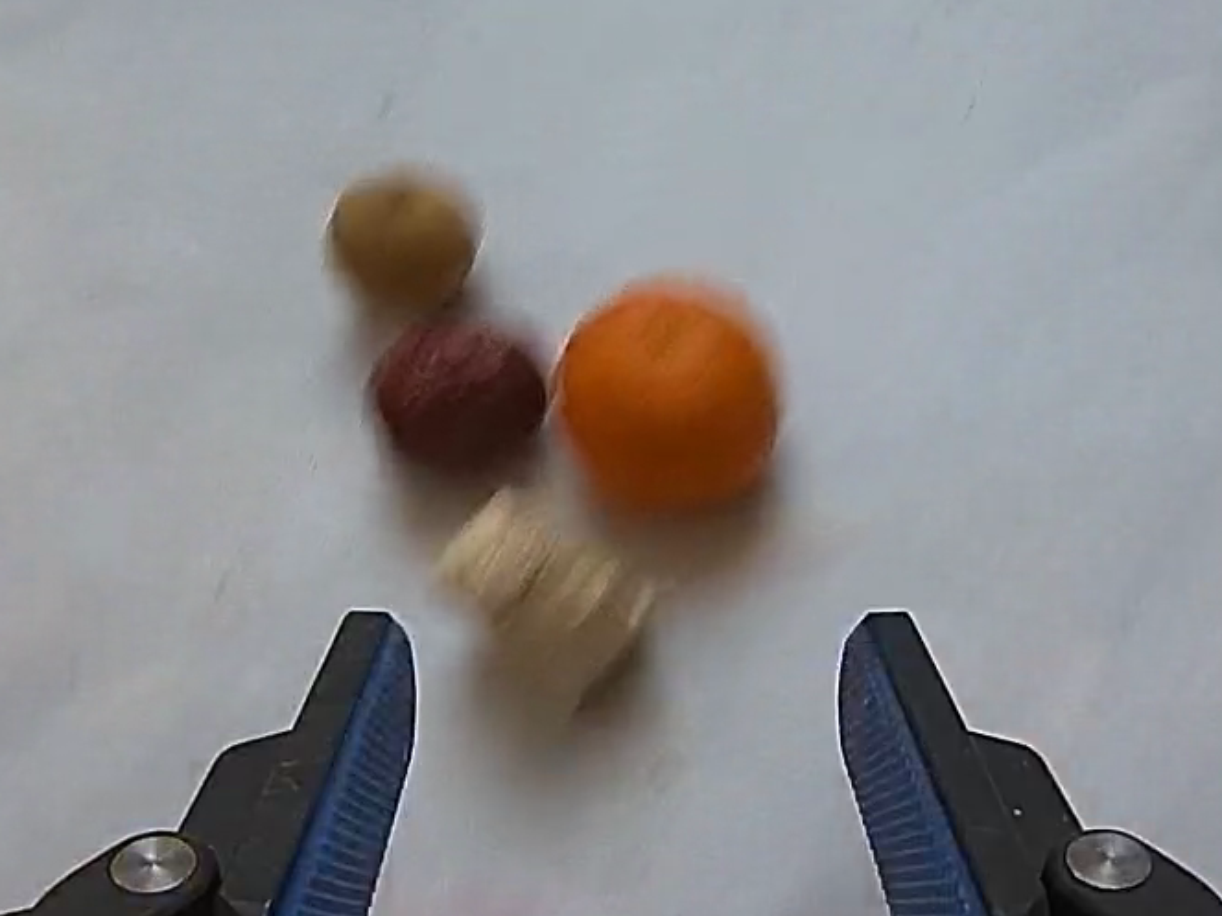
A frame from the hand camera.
Is the orange located at (666, 375) small enough across to fit a 2 in opening? Write 1 for yes and 0 for no.
Answer:
1
